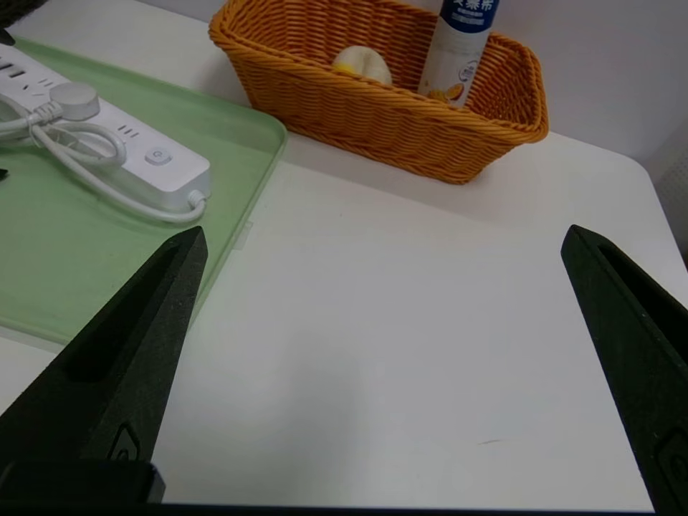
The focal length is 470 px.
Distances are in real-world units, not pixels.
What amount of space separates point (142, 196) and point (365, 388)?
20.6 centimetres

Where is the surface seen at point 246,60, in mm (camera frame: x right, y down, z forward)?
(-77, -157, 372)

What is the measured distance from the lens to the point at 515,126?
37.4 centimetres

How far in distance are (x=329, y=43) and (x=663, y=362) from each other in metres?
0.512

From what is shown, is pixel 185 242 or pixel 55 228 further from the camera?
pixel 55 228

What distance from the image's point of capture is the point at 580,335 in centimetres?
36.4

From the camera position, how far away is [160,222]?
34.0 centimetres

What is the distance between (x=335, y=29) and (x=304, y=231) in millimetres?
268

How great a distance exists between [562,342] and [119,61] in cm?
48.5

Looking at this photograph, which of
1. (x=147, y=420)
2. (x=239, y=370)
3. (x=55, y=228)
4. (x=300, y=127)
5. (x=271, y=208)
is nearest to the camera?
(x=147, y=420)

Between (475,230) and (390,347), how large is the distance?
0.158m

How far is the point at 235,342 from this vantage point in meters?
0.292

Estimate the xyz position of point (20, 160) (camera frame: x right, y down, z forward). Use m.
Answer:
(-0.244, -0.074, 0.350)

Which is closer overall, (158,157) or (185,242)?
(185,242)

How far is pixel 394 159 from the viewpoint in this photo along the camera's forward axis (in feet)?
1.454

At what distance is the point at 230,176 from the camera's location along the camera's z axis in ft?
1.276

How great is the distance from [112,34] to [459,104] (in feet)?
1.232

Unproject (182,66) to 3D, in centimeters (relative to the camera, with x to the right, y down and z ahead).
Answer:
(-16.9, -20.1, 48.8)

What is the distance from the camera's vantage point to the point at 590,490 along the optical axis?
0.280 metres

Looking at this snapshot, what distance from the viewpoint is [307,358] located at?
0.972 feet

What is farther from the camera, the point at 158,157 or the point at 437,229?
the point at 437,229

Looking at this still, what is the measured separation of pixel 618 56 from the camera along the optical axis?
0.494 meters

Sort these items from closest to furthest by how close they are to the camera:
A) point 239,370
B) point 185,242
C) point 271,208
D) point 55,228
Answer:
1. point 185,242
2. point 239,370
3. point 55,228
4. point 271,208
